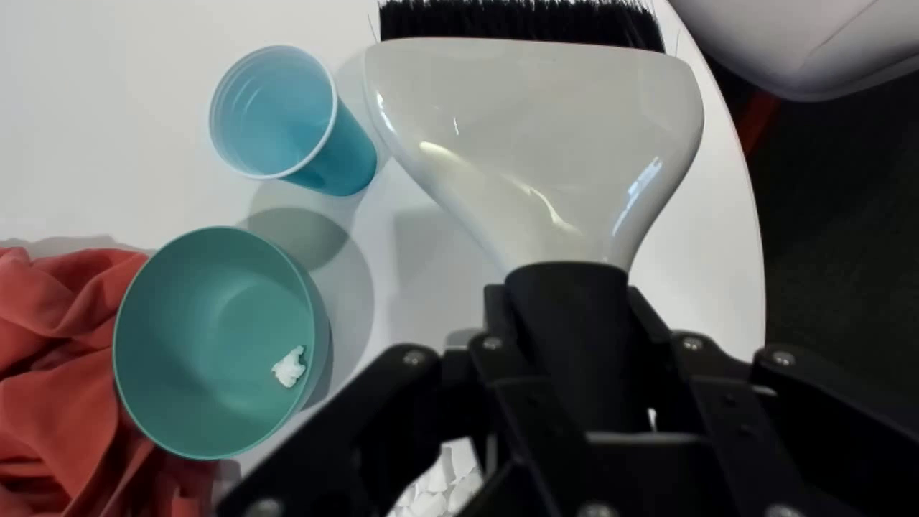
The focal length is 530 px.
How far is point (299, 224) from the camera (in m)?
0.47
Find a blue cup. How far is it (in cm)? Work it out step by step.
Position in the image: (288, 135)
Edge pixels: (213, 100), (365, 132)
Size in pixels = √((365 − 213)² + (132 − 100)²) = 155 px
True size ≈ 10.6 cm
Distance = focal length × true size ÷ size in pixels = 530 × 10.6 ÷ 155 = 36.2 cm
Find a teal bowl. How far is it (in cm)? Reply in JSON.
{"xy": [221, 309], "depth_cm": 45.9}
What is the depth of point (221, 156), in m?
0.34
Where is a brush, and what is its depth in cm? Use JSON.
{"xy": [594, 22], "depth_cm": 18.1}
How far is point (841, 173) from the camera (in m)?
1.12
